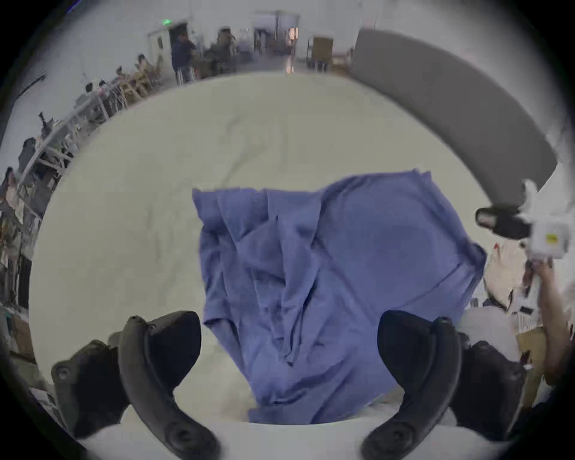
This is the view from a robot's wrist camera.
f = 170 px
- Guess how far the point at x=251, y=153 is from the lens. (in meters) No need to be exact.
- The point at x=251, y=153 sits about 0.33 m away.
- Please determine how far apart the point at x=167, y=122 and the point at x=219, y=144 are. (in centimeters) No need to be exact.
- 32 cm
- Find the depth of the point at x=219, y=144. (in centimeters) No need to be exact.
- 34 cm from the camera.
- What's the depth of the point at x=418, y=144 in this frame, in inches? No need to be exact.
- That's 20 in.
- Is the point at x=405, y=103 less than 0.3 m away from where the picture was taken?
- No.
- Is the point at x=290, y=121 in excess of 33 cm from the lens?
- Yes.
